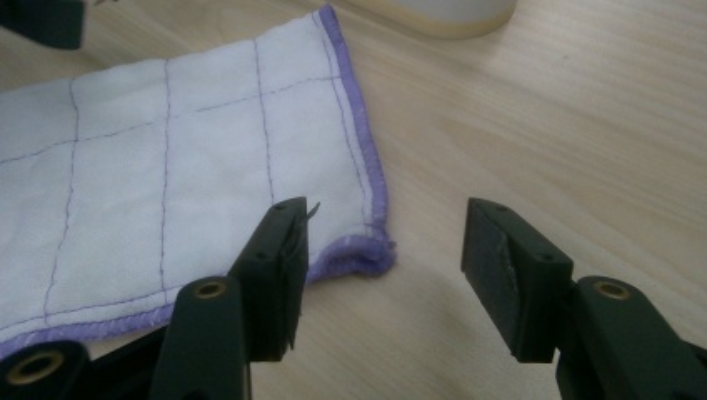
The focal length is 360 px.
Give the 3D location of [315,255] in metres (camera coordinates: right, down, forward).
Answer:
(-0.014, 0.021, 0.136)

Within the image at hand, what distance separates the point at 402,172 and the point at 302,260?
0.083m

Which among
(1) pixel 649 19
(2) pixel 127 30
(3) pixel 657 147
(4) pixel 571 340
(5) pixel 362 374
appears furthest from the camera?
(2) pixel 127 30

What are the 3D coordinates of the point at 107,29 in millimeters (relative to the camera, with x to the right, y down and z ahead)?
(-149, -104, 218)

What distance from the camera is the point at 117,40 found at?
0.698ft

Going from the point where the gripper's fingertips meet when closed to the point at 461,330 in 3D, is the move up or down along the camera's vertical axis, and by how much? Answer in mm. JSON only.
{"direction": "down", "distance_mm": 39}

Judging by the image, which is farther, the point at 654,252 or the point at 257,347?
the point at 654,252

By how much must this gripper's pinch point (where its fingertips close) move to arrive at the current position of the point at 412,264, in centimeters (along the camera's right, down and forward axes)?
(1.4, 1.8, 2.4)

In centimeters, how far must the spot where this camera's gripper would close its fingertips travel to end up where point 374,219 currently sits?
2.5

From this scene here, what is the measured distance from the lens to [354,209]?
0.144 meters

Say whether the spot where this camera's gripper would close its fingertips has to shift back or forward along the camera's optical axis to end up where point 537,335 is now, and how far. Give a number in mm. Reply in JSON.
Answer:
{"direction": "back", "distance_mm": 42}

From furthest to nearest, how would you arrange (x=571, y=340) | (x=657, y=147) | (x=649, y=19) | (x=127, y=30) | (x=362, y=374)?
(x=127, y=30)
(x=649, y=19)
(x=657, y=147)
(x=362, y=374)
(x=571, y=340)

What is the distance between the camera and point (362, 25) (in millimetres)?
198

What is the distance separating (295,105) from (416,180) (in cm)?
7.0

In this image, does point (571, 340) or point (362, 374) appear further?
point (362, 374)

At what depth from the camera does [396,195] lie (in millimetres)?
150

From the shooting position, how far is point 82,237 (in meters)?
0.156

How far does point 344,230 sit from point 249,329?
7.4 cm

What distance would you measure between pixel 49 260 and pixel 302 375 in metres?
0.120

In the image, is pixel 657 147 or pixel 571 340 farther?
pixel 657 147

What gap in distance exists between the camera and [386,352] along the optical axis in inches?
4.88

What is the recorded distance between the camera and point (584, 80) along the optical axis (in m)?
0.167

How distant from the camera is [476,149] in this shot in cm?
15.6

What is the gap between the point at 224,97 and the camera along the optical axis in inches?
7.23

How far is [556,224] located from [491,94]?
0.067 m

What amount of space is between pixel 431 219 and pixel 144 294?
116mm

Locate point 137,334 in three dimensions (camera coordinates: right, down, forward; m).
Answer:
(-0.080, 0.050, 0.133)
